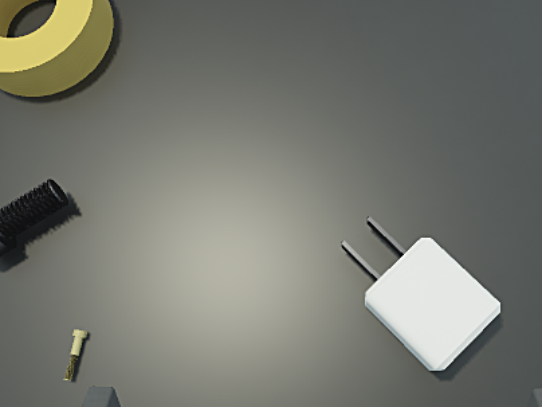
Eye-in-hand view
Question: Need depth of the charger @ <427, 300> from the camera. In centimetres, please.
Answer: That's 18.2 centimetres.

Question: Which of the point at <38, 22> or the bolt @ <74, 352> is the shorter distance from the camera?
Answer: The bolt @ <74, 352> is the nearer one.

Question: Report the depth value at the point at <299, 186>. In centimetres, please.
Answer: Its depth is about 22.0 centimetres.

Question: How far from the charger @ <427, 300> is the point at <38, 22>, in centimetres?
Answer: 20.2 centimetres

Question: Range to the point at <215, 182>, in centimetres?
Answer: Roughly 22.6 centimetres from the viewpoint.

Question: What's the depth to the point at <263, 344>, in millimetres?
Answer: 204 millimetres.

